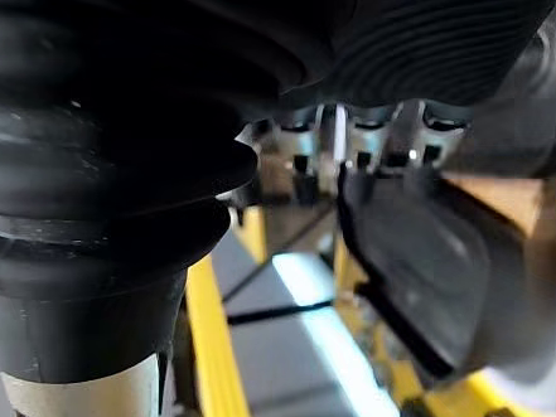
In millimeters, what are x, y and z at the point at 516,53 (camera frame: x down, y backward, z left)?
(-39, -98, -60)

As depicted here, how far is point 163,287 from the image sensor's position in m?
0.070

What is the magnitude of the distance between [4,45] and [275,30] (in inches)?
1.34

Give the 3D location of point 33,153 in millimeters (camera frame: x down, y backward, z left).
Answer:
(-7, -50, 30)

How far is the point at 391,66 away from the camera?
0.316 ft

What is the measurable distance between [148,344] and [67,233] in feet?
0.097

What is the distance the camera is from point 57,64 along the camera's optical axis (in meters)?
0.047

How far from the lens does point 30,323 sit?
0.062 meters

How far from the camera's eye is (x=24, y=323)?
0.062 metres

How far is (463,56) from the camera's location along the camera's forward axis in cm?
9.5

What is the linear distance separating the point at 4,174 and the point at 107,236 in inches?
0.58

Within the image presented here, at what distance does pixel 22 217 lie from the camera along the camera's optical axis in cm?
5.3

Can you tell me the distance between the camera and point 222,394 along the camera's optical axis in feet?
1.846

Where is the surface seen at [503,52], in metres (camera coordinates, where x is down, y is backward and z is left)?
(-0.038, -0.095, -0.055)

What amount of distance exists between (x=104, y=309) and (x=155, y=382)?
0.102 ft

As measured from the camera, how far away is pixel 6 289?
0.056 meters
